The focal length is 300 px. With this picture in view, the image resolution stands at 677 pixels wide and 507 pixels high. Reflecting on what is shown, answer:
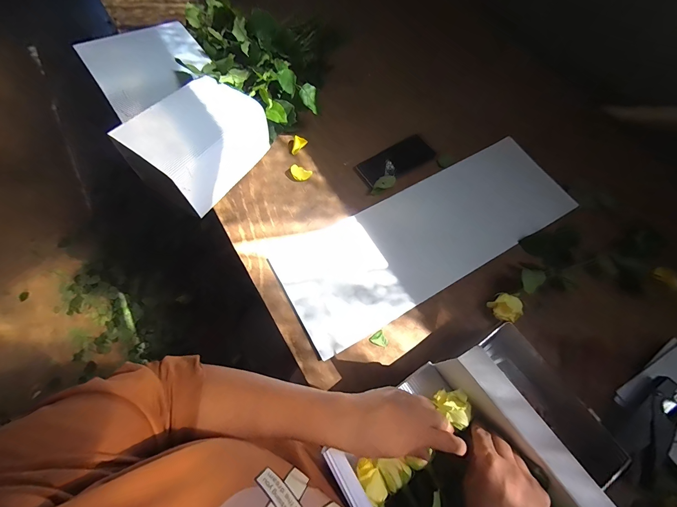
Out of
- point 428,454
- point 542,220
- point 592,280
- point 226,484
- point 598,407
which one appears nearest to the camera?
point 226,484

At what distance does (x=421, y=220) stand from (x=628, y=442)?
1.541ft

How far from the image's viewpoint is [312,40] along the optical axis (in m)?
0.702

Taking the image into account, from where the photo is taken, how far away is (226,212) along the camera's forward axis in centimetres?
60.7

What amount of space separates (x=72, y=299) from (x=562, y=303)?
1.894 m

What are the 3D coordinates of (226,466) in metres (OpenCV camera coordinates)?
(-0.080, 0.151, 0.214)

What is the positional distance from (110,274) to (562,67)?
1.906 meters

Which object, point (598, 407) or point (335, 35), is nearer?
point (598, 407)

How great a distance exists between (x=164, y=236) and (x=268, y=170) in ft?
3.786

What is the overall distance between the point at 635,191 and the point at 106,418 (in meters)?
1.005

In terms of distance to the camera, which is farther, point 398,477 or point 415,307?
point 415,307

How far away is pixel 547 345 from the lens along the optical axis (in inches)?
20.15

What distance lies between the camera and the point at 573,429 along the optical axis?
0.418m

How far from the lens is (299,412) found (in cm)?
28.7

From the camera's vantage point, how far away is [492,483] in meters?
0.286

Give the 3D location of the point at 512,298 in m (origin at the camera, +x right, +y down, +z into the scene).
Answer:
(0.288, 0.075, 0.499)

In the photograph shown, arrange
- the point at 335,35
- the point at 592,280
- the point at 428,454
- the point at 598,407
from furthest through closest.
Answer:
the point at 335,35 → the point at 592,280 → the point at 598,407 → the point at 428,454

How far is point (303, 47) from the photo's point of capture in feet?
2.299

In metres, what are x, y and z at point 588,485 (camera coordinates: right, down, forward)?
(0.230, 0.213, 0.278)

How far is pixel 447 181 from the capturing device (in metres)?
0.633

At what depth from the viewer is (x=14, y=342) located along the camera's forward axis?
145.7 centimetres

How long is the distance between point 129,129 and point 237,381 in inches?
19.48

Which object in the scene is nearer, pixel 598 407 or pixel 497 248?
pixel 598 407
